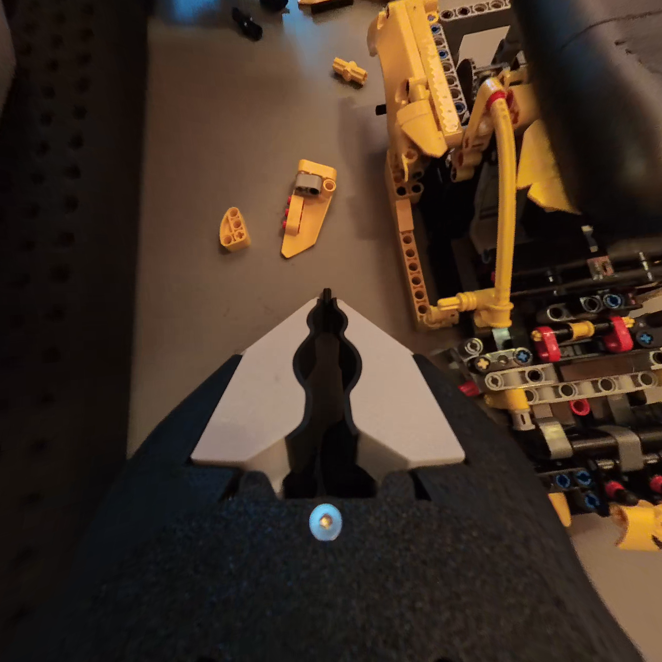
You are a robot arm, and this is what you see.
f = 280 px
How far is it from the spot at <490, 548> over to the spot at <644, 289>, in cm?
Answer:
About 14.4 centimeters, straight-line.
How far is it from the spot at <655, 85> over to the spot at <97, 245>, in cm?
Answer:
About 22.9 centimeters, straight-line.
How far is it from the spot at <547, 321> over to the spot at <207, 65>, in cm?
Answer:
About 27.5 centimeters, straight-line.
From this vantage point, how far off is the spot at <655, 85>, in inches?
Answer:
The depth is 2.8 inches.
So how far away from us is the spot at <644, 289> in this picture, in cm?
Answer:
Close to 12.1 centimeters.
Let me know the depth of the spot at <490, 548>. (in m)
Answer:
It's about 0.046 meters away.
